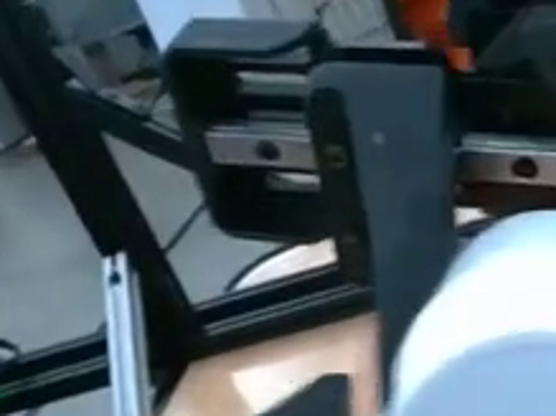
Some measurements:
**Give the depth of the spot at pixel (344, 353) relative to the camera. No need to be exact.**
approx. 59 centimeters

**The spot at pixel (151, 219) farther than the spot at pixel (473, 351) by? No need to be exact.**
approx. 63 centimeters

**From the camera's point of view, is the spot at pixel (377, 19) or the spot at pixel (501, 44) farther away?**
the spot at pixel (377, 19)

**Compared with the spot at pixel (293, 1), is the spot at pixel (366, 191) farther from the camera?**
nope

